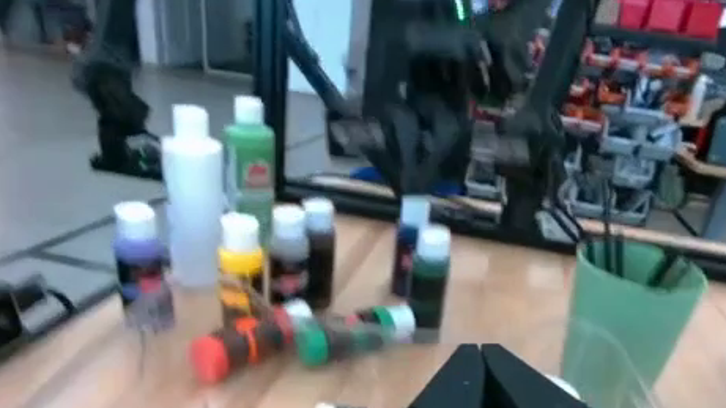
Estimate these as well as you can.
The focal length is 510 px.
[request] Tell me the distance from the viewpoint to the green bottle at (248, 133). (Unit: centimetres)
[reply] 51.5
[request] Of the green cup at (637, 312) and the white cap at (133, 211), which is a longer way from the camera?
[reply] white cap
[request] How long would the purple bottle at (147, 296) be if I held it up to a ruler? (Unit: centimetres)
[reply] 10.4
